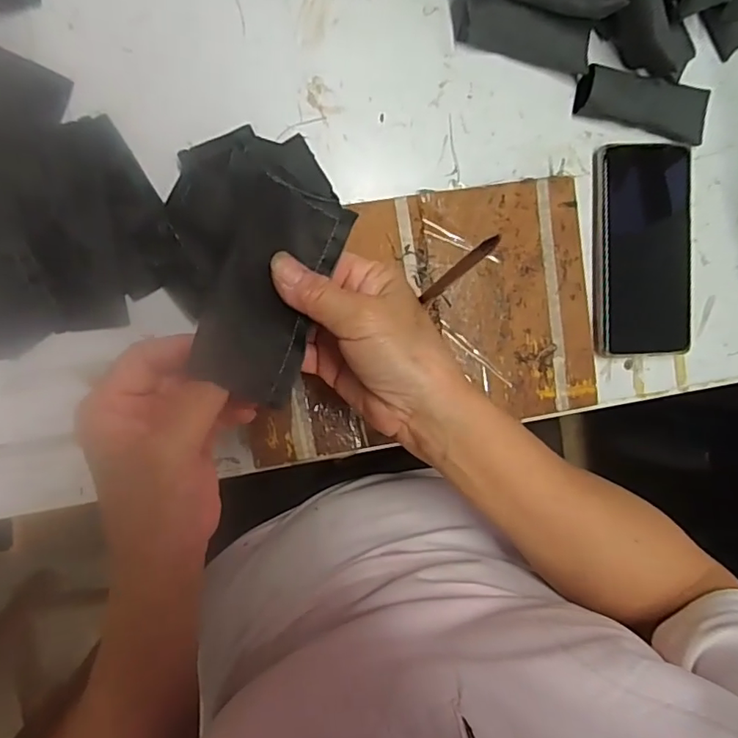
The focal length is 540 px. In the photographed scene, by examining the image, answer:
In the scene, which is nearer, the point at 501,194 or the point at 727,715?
the point at 727,715

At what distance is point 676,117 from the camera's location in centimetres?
44.0

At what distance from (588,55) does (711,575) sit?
0.373m

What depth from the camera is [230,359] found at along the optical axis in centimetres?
25.9

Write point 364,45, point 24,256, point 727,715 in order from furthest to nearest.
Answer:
point 364,45 → point 24,256 → point 727,715

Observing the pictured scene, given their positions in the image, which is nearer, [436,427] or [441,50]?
[436,427]

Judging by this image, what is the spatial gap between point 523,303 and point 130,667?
1.151 feet

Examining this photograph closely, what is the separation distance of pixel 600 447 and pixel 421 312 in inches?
33.34

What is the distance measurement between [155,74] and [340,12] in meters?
0.138

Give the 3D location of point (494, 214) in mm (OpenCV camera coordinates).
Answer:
(94, -114, 418)

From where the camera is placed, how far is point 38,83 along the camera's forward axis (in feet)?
1.268

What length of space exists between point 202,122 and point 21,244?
0.149 m

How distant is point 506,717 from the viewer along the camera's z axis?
0.213 metres

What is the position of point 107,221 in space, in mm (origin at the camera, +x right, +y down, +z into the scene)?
(-178, -98, 381)

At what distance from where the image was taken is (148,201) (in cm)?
38.4

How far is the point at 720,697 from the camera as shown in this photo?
20.8cm

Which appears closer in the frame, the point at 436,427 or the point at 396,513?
the point at 436,427

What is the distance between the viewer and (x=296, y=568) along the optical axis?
0.365 m

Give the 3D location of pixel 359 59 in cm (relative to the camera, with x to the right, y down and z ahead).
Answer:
(-0.7, -22.1, 41.7)

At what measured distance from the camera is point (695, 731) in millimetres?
194

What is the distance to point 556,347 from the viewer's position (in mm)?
422

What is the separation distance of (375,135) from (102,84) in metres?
0.190

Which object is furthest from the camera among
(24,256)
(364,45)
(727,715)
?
(364,45)
